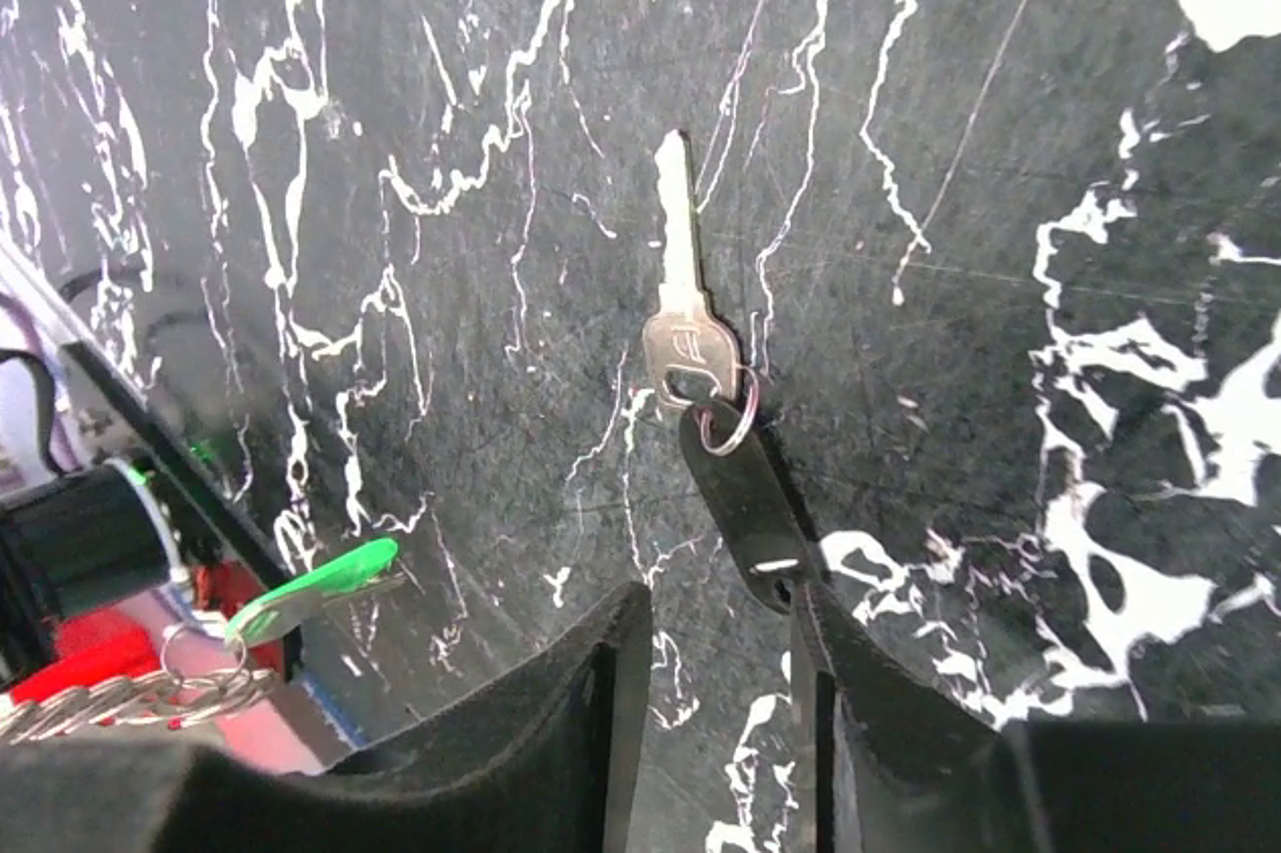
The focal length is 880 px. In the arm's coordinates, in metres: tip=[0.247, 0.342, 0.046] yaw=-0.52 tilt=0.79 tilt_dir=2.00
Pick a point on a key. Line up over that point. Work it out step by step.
Key: pixel (692, 345)
Going straight down, the gripper lands at: (819, 533)
Gap right in the image ≈ -0.029 m
Gap up in the image ≈ 0.033 m
Image right, in the arm's axes = (cos(yaw), sin(yaw)) = (cos(-0.52), sin(-0.52)) = (0.868, -0.497)
Image up, in the arm's axes = (-sin(yaw), cos(yaw)) = (0.497, 0.868)
Move = gap right × image right + gap up × image up = -0.029 × (0.868, -0.497) + 0.033 × (0.497, 0.868) = (-0.009, 0.043) m
Target = tip + move = (0.247, 0.342) + (-0.009, 0.043) = (0.238, 0.385) m
Distance to move = √((-0.009)² + 0.043²) = 0.044 m
Lined up before the move (within 0.02 m)? 0.044 ≥ 0.02, so no
